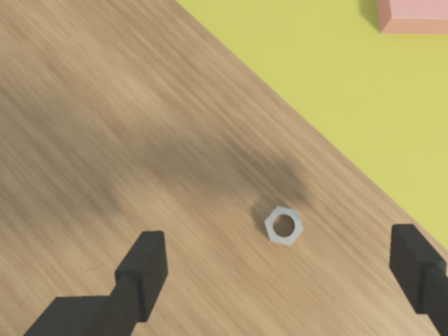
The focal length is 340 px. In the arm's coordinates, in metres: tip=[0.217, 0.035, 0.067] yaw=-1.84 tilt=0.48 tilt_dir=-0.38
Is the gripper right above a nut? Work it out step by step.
Nut: at (295, 229)
Where the gripper would land: (271, 243)
Gap right in the picture ~ 0.012 m
Gap up in the picture ~ 0.008 m
Picture right, in the arm's axes = (cos(yaw), sin(yaw)) = (cos(-1.84), sin(-1.84)) = (-0.266, -0.964)
Picture up, in the arm's axes = (-sin(yaw), cos(yaw)) = (0.964, -0.266)
Move = gap right * picture right + gap up * picture up = 0.012 * (-0.266, -0.964) + 0.008 * (0.964, -0.266) = (0.005, -0.014) m
Target = tip + move = (0.217, 0.035) + (0.005, -0.014) = (0.222, 0.021) m
Length of the move = sqrt(0.005**2 + (-0.014)**2) = 0.015 m
Lined up (within 0.02 m)? 0.015 < 0.02, so yes
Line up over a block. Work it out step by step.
Block: at (430, 4)
Where the gripper would land: (271, 243)
Gap right in the picture ~ 0.106 m
Gap up in the picture ~ 0.145 m
Picture right, in the arm's axes = (cos(yaw), sin(yaw)) = (cos(-1.84), sin(-1.84)) = (-0.266, -0.964)
Picture up, in the arm's axes = (-sin(yaw), cos(yaw)) = (0.964, -0.266)
Move = gap right * picture right + gap up * picture up = 0.106 * (-0.266, -0.964) + 0.145 * (0.964, -0.266) = (0.112, -0.141) m
Target = tip + move = (0.217, 0.035) + (0.112, -0.141) = (0.329, -0.106) m
Length of the move = sqrt(0.112**2 + (-0.141)**2) = 0.180 m
Lined up to begin with (within 0.02 m)? 0.180 >= 0.02, so no
